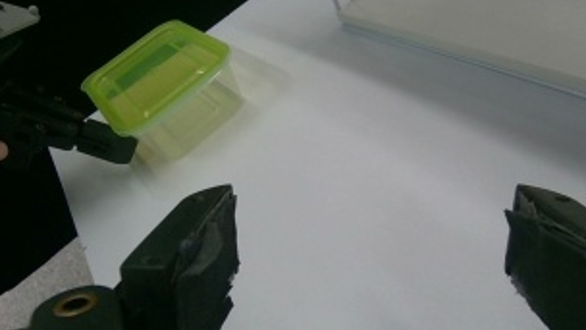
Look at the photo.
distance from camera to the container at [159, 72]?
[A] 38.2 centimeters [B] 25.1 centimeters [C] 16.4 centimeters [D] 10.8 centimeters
[A] 38.2 centimeters
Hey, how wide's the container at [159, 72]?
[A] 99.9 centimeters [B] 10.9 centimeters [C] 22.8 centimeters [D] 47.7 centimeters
[B] 10.9 centimeters
